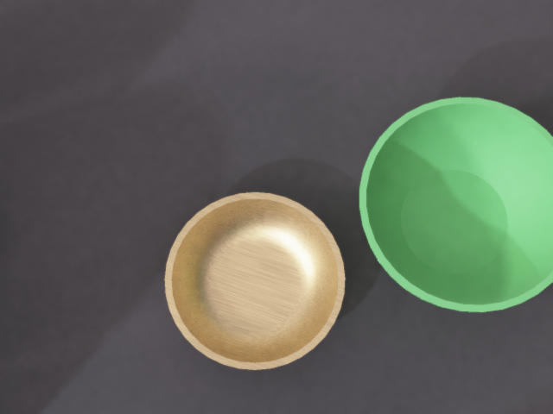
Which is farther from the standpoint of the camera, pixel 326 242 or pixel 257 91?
pixel 257 91

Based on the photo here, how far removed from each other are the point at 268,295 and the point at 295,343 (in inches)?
1.11

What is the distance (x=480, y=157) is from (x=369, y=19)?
0.299ft

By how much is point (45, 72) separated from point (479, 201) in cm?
22.0

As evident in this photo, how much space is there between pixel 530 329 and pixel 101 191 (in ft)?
0.690

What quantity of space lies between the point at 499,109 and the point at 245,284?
0.455 ft

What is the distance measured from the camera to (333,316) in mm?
397

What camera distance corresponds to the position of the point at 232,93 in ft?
1.461

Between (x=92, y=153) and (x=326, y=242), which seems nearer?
(x=326, y=242)

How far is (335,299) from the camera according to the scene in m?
0.399

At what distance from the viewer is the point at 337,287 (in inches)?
15.78

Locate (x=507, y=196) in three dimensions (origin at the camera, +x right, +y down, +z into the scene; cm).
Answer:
(10.8, -0.5, 42.7)

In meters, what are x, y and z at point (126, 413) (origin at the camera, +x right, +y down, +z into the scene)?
(-0.067, 0.092, 0.406)

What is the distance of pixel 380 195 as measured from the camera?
16.36 inches

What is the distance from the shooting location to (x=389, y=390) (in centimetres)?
40.9

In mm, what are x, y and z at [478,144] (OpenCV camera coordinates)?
(94, -29, 424)

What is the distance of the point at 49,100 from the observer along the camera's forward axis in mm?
443

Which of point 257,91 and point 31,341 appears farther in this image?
point 257,91

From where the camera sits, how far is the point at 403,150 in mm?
418

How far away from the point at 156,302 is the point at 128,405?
0.048m

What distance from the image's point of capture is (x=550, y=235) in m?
0.405
